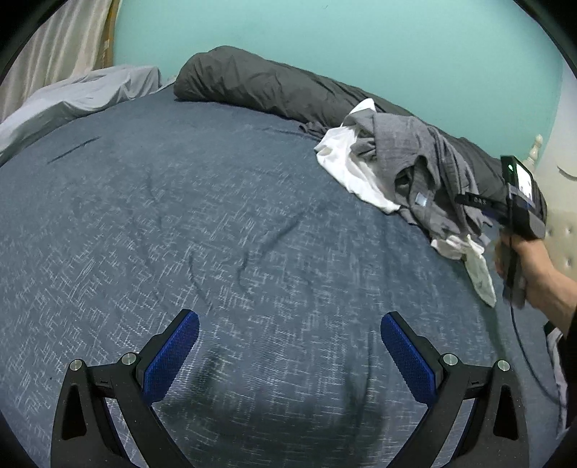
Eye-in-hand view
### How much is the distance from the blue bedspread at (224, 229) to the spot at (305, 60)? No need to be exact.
Approx. 93cm.

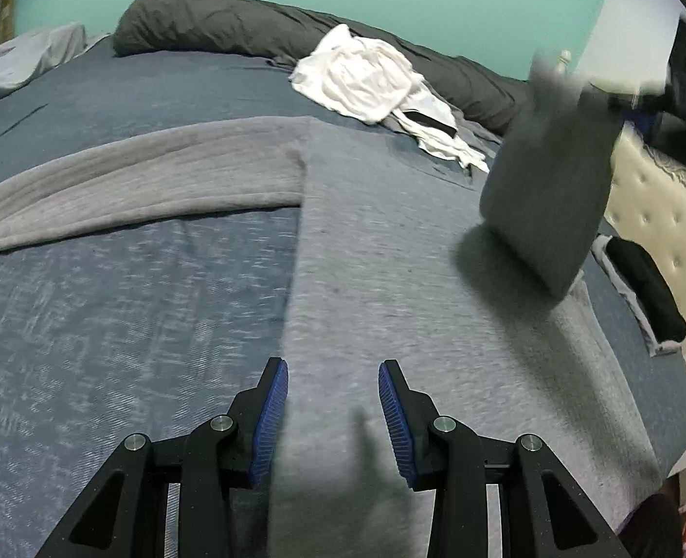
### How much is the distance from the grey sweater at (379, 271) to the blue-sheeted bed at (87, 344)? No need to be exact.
Approx. 23cm.

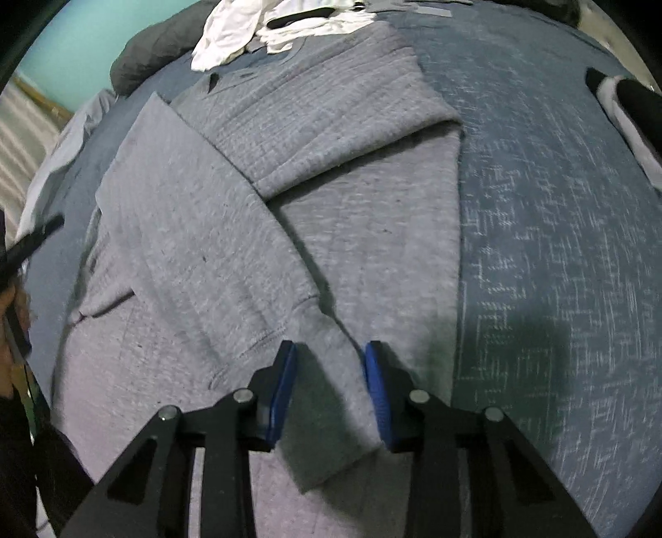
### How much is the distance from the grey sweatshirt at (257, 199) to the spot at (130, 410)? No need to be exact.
Approx. 21cm.

